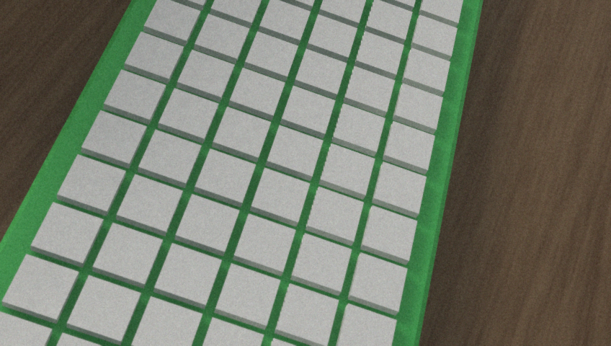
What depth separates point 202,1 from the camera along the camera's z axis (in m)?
0.33

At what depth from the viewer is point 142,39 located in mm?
311

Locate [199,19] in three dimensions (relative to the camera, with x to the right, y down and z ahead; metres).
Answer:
(-0.039, -0.056, 0.326)

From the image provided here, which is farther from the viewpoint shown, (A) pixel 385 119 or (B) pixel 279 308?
(A) pixel 385 119

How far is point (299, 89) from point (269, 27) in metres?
0.03

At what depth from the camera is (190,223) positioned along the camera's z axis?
0.902 ft

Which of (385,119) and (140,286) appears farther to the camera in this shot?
(385,119)

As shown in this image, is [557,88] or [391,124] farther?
[557,88]

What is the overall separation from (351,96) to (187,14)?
0.220ft

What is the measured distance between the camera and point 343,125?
1.019 feet

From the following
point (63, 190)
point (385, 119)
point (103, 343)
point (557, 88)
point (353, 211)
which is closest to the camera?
point (103, 343)

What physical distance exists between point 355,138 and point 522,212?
0.235 ft

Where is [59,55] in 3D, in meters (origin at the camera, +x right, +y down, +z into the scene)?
(-0.089, -0.042, 0.320)

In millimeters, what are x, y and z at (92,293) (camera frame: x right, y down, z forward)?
(-61, 35, 255)

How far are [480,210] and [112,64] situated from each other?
0.466 ft

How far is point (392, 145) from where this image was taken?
31.1 cm

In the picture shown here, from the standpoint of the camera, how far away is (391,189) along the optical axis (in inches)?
11.81

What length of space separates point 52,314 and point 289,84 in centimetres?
12.0

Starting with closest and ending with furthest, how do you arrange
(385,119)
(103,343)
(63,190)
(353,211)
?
(103,343)
(63,190)
(353,211)
(385,119)

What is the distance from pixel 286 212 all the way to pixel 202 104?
4.9 centimetres

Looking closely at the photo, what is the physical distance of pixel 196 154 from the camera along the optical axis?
289 mm

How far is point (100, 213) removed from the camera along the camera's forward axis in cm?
27.2

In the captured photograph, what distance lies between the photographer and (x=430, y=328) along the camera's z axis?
0.29 metres
